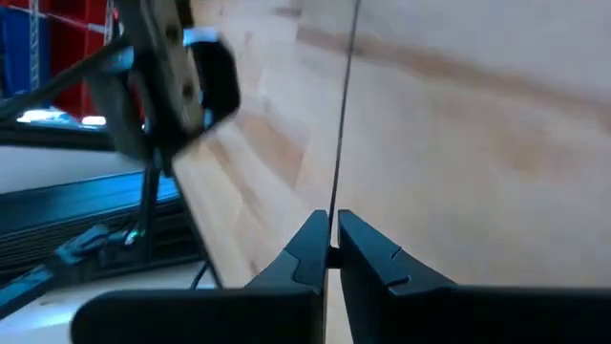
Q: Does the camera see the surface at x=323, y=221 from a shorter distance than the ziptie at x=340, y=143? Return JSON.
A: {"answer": true}
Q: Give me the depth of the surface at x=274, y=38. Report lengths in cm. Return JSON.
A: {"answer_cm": 21.6}
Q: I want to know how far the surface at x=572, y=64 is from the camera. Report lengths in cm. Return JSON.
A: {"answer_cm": 8.1}
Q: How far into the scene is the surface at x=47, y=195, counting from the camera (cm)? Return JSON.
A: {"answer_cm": 235.0}
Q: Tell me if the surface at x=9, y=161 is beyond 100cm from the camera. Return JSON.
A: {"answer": true}
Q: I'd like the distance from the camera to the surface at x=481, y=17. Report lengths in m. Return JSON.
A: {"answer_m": 0.101}
